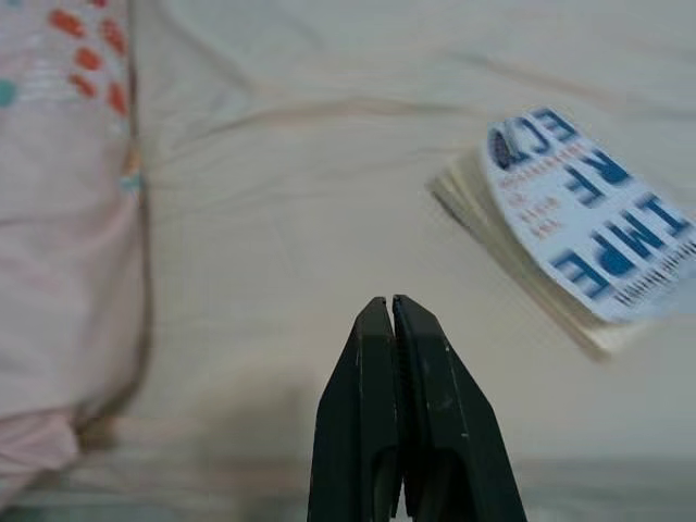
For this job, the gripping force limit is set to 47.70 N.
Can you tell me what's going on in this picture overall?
A dark two-jawed gripper points in from the bottom over a wrinkled, pale cloth surface. A book with large blue lettering on its cover lies to the right, and a soft pink item with orange spots, possibly a pillow, is along the left edge.
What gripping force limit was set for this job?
The gripping force limit is 47.70 N.
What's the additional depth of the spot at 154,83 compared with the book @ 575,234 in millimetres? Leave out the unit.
160
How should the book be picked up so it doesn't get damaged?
Gently, without bending the cover or pages.
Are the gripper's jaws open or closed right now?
The gripper is closed, with its tips nearly touching.
